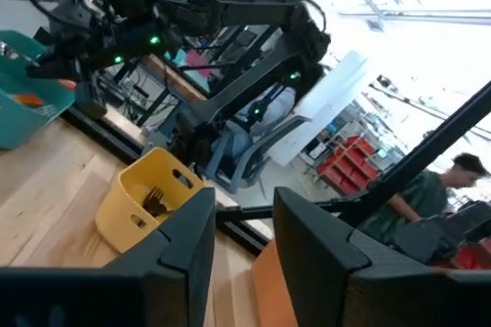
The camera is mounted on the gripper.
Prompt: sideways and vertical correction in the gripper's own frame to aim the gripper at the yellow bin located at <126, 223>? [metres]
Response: The gripper should go 0.127 metres left and 0.181 metres down.

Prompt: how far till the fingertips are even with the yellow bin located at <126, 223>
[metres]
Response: It's 0.263 metres.

